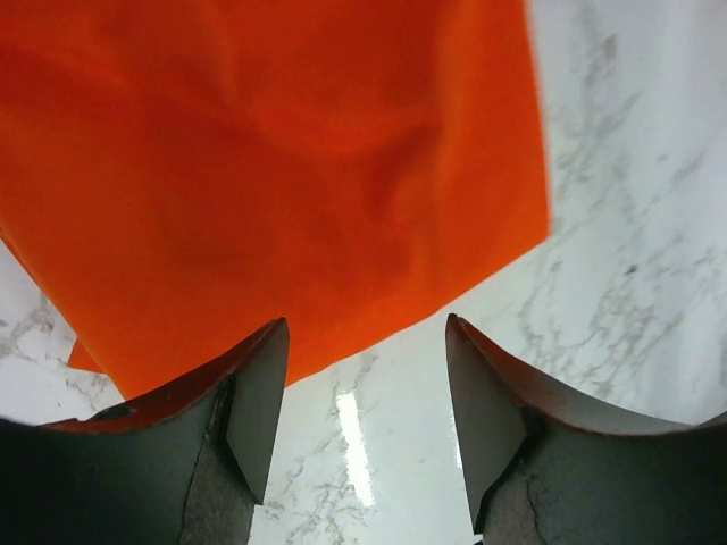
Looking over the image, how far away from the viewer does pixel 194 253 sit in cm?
18.4

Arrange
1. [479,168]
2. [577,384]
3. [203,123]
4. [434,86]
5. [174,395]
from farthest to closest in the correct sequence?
[577,384] → [479,168] → [434,86] → [203,123] → [174,395]

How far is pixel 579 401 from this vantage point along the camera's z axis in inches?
3.19

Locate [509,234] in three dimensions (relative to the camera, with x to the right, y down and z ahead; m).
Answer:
(0.076, -0.022, 0.241)

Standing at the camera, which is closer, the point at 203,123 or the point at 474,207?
the point at 203,123

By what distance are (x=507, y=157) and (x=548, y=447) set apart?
0.188 metres

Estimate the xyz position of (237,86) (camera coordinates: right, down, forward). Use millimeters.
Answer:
(-52, -74, 175)

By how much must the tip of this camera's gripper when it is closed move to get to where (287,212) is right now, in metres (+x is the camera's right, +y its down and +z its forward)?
(-0.034, -0.045, 0.046)

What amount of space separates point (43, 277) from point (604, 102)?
0.306 m

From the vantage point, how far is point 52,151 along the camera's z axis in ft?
0.521

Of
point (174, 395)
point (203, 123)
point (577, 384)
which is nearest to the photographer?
point (174, 395)

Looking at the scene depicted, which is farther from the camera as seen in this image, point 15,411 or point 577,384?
point 577,384

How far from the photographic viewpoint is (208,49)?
0.547 ft

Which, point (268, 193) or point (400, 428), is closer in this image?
point (268, 193)

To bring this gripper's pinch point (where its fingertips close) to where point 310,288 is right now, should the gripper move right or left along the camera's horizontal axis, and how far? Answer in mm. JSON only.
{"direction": "left", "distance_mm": 25}

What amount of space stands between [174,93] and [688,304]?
42.6 cm

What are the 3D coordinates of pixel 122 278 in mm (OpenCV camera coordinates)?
(-99, 2, 177)

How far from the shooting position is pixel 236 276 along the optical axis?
0.629 feet

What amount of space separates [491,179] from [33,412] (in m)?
0.244

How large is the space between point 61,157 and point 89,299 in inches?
2.18

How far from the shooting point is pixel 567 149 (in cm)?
26.9

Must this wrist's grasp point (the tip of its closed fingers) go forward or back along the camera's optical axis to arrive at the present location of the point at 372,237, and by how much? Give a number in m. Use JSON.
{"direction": "forward", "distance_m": 0.065}

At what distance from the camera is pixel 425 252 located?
227mm

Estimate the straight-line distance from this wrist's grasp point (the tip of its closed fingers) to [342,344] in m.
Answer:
0.072

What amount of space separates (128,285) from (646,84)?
12.36 inches

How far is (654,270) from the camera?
0.348m

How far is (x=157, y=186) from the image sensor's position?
173 mm
